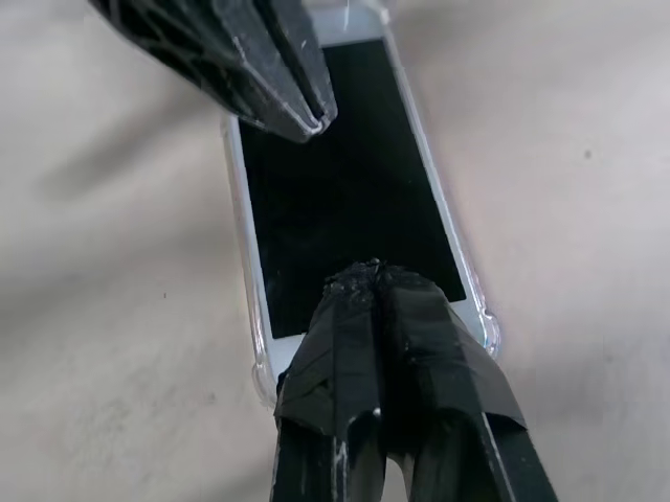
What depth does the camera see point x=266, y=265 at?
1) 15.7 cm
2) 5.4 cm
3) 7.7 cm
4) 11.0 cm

4

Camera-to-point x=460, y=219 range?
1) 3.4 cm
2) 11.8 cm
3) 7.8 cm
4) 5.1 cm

2

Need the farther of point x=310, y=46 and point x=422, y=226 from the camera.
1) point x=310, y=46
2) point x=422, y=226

2

